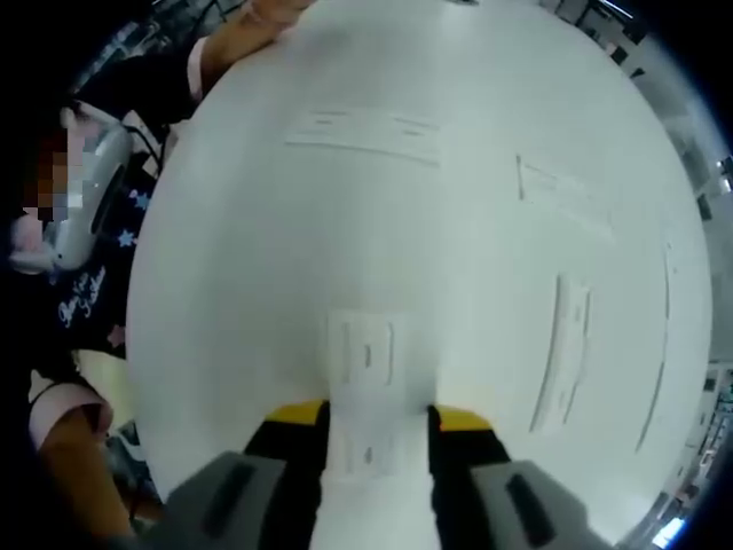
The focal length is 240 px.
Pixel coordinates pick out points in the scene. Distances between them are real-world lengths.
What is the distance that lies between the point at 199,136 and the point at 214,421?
218 mm

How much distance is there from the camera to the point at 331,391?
0.382ft

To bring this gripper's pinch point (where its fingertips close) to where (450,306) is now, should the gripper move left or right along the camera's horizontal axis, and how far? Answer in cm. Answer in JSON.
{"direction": "right", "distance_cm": 2.7}

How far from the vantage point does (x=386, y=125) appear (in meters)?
0.128

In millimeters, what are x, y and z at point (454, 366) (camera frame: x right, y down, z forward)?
(41, 39, 118)

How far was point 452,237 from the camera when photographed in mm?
122

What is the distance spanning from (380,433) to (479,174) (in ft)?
0.528

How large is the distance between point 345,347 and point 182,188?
0.549ft

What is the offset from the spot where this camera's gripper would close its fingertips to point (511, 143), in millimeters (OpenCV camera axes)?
(85, -161, 0)

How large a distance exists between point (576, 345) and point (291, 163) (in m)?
0.219

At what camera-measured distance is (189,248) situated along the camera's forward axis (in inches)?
4.78

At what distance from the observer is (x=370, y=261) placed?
12.1cm

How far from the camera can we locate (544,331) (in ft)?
0.389

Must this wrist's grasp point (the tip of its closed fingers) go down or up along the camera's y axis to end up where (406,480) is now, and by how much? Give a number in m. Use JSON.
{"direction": "down", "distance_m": 0.059}

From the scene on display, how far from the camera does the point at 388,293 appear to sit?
0.394 feet

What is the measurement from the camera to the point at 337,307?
0.120m

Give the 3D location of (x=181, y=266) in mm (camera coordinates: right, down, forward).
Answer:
(-129, -17, 120)

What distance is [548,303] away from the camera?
12.0 centimetres

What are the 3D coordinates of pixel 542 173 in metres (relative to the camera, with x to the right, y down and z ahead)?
(0.119, -0.085, 0.127)

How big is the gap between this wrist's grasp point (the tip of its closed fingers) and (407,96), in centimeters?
19.6

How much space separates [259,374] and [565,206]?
0.742 ft

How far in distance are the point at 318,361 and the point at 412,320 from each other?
5.2 cm
